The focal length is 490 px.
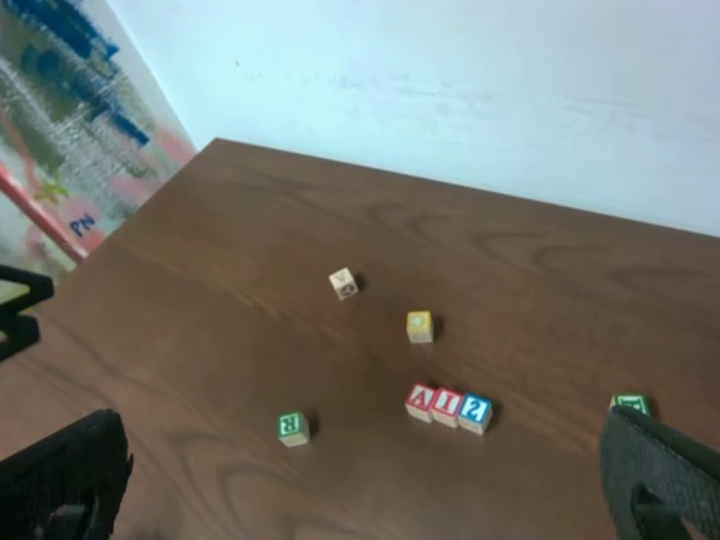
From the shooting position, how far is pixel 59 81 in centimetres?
107.3

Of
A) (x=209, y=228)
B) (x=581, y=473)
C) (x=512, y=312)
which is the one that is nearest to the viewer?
(x=581, y=473)

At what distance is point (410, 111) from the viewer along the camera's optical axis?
82.7cm

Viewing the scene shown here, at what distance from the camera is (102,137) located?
1.18m

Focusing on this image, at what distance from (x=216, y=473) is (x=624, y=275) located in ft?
1.91

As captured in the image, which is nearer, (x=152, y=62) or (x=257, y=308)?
(x=257, y=308)

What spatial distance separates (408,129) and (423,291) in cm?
31.6

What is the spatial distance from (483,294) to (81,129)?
102.2 cm

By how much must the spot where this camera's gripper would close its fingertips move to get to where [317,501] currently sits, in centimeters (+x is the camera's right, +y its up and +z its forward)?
(-4.8, -23.0, 45.8)

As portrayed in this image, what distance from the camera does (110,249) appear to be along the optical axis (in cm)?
98.0

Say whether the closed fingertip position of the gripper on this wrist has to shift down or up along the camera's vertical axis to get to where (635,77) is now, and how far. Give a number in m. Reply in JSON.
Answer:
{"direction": "up", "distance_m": 0.268}

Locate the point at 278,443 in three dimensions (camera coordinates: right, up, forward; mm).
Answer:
(-103, -218, 612)

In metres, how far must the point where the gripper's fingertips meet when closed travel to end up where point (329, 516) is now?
0.51

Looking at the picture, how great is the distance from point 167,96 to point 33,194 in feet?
1.34

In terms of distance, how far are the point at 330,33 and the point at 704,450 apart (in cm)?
86.3

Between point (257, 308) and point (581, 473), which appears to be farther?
point (257, 308)

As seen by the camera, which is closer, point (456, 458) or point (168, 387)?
point (456, 458)

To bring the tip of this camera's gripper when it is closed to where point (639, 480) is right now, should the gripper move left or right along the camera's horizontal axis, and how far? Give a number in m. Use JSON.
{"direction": "right", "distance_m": 0.047}

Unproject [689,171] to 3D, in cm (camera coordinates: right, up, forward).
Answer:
(42.5, 12.7, 62.7)

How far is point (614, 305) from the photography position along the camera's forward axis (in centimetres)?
61.4

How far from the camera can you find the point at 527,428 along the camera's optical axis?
0.55 meters

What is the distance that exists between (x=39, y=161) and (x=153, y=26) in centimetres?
40.2

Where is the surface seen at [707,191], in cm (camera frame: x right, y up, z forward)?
(45.0, 10.2, 62.9)

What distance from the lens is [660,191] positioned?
26.19 inches

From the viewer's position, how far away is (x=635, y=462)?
0.08 meters

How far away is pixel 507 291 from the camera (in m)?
0.67

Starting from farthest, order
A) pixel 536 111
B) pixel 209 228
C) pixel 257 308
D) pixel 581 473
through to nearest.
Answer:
pixel 209 228 > pixel 257 308 > pixel 536 111 > pixel 581 473
